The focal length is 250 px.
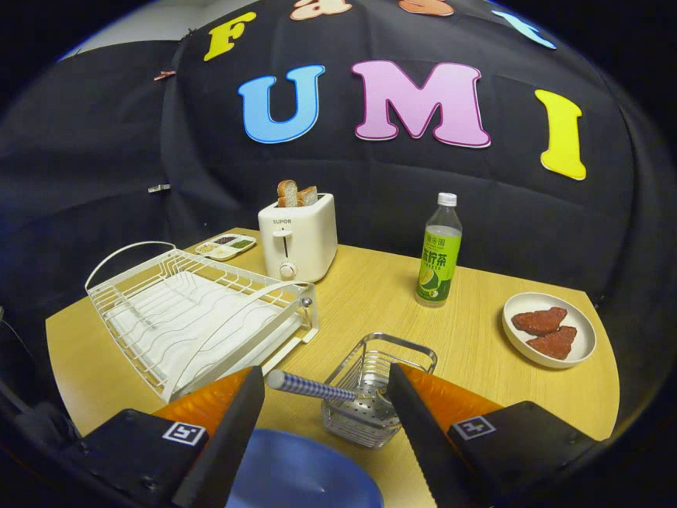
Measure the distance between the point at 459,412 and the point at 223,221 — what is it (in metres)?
0.969

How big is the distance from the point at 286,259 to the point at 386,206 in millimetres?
336

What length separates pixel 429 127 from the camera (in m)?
0.524

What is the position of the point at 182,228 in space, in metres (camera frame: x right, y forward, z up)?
(-0.655, 0.924, 0.133)

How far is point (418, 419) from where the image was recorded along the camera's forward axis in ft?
0.275

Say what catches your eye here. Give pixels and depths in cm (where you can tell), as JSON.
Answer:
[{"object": "dish rack", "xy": [196, 314], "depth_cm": 37.3}, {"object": "blue plate", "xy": [305, 492]}, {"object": "table", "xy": [383, 298], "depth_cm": 43.7}, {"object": "spoon", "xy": [321, 389]}, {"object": "basket", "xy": [376, 391]}]

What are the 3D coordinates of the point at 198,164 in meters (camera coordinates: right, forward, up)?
(-0.534, 0.822, 0.410)

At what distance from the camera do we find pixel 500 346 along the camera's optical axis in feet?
0.958

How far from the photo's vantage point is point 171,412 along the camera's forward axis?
69mm

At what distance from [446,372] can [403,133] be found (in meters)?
0.589

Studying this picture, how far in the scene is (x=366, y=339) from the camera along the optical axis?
21.9 cm

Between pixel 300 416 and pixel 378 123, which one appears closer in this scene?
pixel 300 416

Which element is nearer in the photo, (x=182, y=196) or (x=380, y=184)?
(x=380, y=184)

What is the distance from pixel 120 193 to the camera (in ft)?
2.286

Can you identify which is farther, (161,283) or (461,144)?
(461,144)

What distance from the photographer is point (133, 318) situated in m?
0.344

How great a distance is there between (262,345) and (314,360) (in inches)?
2.87

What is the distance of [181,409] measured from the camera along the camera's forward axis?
0.074m
